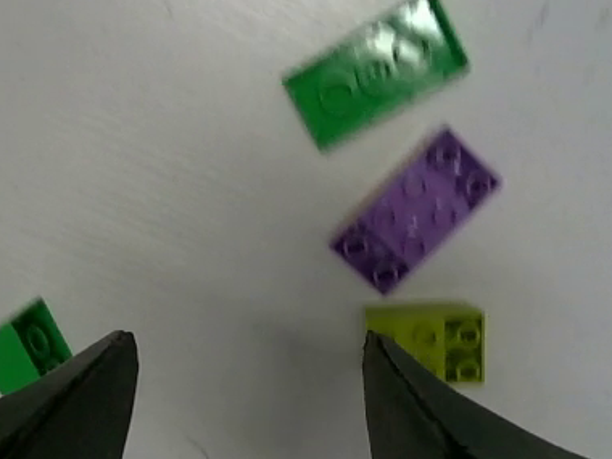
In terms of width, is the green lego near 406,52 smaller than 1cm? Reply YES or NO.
NO

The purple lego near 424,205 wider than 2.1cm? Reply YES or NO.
YES

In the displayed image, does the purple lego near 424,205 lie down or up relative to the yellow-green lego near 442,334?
up

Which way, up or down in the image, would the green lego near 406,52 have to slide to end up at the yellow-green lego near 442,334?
down

